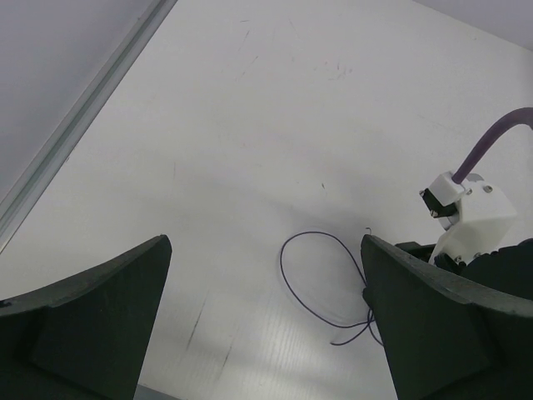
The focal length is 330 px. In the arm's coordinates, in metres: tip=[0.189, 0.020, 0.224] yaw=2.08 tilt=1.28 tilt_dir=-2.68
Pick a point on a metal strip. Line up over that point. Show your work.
Metal strip: at (15, 207)
Spot straight below the gripper: (228, 303)
Offset right in the image ≈ -0.248 m
Offset up in the image ≈ 0.105 m
Image right, in the arm's axes = (cos(yaw), sin(yaw)) = (cos(2.08), sin(2.08)) = (-0.487, 0.873)
Image up, in the arm's axes = (-sin(yaw), cos(yaw)) = (-0.873, -0.487)
Move = offset right * image right + offset up * image up = -0.248 * (-0.487, 0.873) + 0.105 * (-0.873, -0.487) = (0.029, -0.268) m
Target = tip + move = (0.189, 0.020) + (0.029, -0.268) = (0.218, -0.248) m
Length of the move = sqrt(0.029^2 + (-0.268)^2) = 0.270 m
Lined up already (within 0.02 m)? 0.270 >= 0.02, so no
